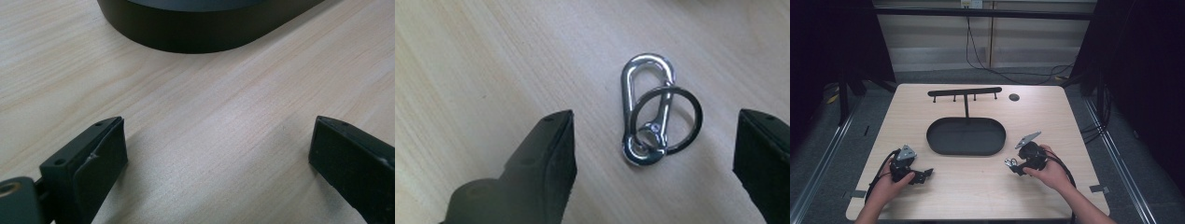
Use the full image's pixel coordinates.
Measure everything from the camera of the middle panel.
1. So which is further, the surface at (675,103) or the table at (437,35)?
the table at (437,35)
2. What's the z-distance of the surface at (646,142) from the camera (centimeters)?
12.7 centimeters
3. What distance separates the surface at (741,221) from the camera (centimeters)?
11.5 centimeters
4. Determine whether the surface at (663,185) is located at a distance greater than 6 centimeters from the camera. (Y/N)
Y
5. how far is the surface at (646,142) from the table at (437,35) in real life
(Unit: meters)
0.110 meters
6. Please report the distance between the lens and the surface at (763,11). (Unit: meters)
0.134 meters
